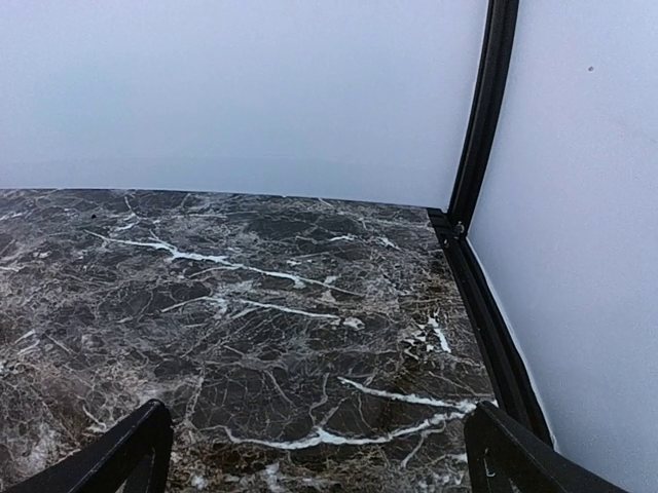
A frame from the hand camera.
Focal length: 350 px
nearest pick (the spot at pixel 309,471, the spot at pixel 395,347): spot at pixel 309,471
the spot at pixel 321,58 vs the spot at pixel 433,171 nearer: spot at pixel 321,58
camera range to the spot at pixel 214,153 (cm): 46.3
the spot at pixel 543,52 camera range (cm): 28.1
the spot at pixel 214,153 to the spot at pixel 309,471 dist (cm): 41.3
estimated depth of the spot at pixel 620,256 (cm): 18.9
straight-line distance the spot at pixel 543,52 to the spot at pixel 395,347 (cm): 33.5
